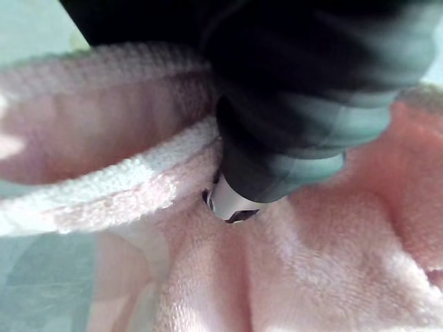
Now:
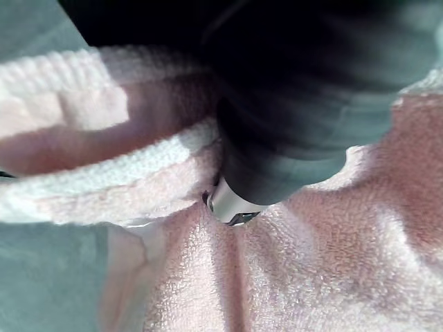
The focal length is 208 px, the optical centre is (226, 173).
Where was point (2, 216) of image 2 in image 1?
moved
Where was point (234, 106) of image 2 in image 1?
on the gripper
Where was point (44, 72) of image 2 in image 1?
moved
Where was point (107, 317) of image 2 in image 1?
out of view
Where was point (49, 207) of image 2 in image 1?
moved
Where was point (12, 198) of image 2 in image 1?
moved
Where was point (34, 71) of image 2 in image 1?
moved
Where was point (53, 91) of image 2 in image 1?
moved
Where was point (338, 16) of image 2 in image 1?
on the gripper
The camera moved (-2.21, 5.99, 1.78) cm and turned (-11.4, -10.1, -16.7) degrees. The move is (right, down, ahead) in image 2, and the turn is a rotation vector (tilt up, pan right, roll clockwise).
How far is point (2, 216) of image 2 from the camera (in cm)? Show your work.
In image 1: it moved, so can't triangulate
Depth ~ 8.7 cm
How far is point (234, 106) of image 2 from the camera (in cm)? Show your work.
In image 1: it moves with the camera, so can't triangulate
Depth ~ 6.9 cm
